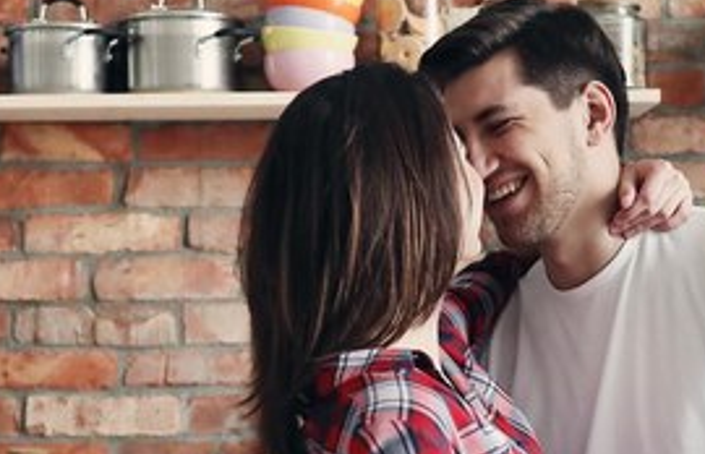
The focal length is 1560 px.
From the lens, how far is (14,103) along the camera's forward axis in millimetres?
2427

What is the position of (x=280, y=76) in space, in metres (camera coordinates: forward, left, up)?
(2.49, 0.11, 0.24)

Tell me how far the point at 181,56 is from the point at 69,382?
613 mm

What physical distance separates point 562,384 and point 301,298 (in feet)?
1.69

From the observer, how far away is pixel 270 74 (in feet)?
8.23

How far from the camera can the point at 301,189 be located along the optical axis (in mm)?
1382

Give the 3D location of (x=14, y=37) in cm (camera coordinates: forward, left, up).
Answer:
(252, 54, 30)

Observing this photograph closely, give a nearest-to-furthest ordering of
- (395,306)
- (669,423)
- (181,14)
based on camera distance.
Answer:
(395,306), (669,423), (181,14)

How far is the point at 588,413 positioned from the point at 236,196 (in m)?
1.09

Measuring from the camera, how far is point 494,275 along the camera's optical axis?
198 centimetres

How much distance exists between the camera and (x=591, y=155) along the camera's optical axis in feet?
6.00

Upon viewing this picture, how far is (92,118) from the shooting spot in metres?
2.64

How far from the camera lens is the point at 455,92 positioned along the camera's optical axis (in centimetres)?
180

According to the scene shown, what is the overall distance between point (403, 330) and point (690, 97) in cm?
143

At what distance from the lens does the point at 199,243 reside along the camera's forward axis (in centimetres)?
269

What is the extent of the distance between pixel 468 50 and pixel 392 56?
2.34 feet

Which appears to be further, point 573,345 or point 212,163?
point 212,163

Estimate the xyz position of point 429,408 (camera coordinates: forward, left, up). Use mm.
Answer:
(1327, -66, -155)

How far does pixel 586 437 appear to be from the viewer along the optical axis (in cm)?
173

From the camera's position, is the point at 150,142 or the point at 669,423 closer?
the point at 669,423

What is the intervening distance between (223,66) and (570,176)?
0.88 m

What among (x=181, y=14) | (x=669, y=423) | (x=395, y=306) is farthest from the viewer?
(x=181, y=14)

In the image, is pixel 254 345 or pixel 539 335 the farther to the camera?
pixel 539 335
